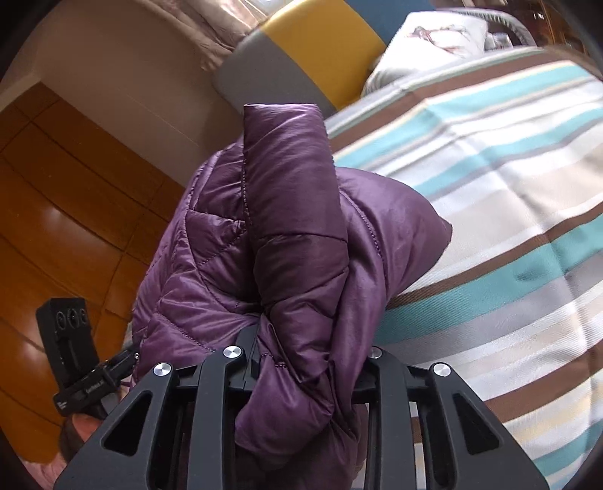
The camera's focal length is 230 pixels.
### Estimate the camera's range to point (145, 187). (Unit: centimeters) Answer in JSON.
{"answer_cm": 137.9}

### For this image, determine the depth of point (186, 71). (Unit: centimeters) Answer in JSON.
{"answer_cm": 93.6}

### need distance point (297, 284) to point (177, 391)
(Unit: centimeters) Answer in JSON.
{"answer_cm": 6.2}

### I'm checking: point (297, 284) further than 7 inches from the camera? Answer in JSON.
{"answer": false}

